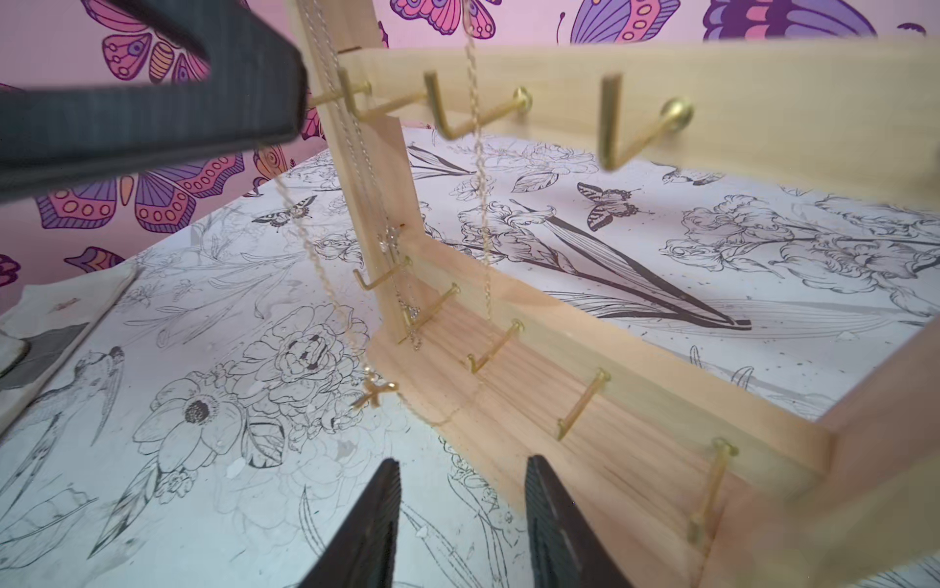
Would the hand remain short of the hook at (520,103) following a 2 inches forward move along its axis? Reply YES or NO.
NO.
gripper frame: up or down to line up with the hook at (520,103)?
Up.
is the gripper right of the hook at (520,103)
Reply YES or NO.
NO.
